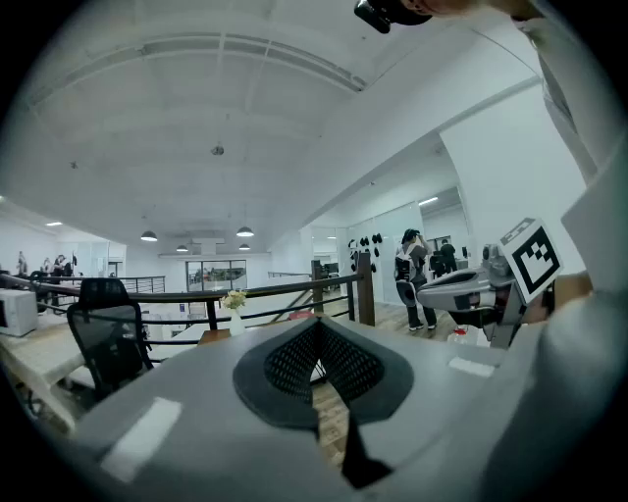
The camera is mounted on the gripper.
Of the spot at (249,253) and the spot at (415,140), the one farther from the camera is the spot at (249,253).
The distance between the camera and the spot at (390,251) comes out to 3.6 m.
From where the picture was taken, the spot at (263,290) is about 1.2 m away.
